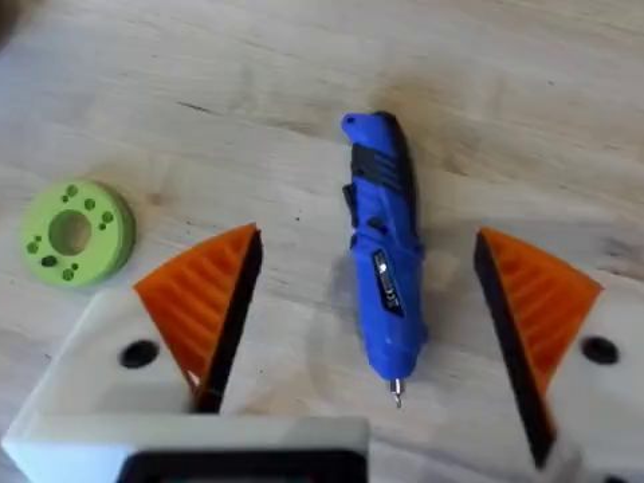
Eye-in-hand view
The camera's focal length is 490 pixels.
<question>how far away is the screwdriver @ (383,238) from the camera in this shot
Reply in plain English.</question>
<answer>It's about 35.9 cm away.</answer>
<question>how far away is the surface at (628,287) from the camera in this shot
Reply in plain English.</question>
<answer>It's about 36.9 cm away.</answer>
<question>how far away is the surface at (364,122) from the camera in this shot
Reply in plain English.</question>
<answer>It's about 37.0 cm away.</answer>
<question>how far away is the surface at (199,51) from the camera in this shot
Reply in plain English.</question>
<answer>It's about 42.9 cm away.</answer>
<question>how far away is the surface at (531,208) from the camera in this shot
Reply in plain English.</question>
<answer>It's about 38.2 cm away.</answer>
